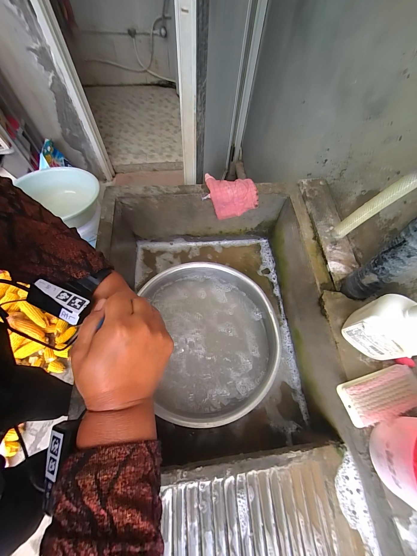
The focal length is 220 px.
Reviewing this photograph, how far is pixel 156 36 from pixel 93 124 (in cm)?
92.4

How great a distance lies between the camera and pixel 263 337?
0.574 metres

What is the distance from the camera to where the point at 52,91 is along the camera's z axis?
3.354ft

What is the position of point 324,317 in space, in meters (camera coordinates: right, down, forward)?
(0.238, 0.080, 0.456)

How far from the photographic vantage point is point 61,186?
1.043 meters

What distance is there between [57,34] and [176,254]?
3.329ft

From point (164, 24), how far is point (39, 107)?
1.119 metres

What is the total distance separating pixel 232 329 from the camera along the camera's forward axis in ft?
1.923

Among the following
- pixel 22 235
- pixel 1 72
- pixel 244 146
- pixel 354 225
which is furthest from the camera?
pixel 244 146

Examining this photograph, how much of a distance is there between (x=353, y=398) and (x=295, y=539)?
0.768ft

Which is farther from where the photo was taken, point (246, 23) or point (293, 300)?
point (246, 23)

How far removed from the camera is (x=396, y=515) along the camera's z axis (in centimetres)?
32.1

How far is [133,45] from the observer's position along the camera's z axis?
1.628 m

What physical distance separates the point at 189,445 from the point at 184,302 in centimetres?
33.8

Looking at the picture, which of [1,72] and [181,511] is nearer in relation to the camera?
[181,511]

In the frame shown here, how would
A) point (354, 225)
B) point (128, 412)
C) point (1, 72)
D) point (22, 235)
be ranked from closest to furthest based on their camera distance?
point (128, 412) < point (22, 235) < point (354, 225) < point (1, 72)

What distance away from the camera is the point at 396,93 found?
15.48 inches

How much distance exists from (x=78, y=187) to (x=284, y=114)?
98.2 cm

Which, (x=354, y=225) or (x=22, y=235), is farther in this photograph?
(x=354, y=225)

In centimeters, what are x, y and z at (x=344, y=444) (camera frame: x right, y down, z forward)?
(25.3, 31.2, 41.6)

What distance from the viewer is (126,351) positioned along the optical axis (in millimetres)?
214

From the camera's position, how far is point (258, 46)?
3.376 ft

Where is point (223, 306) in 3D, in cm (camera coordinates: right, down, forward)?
(4.1, 7.9, 61.7)
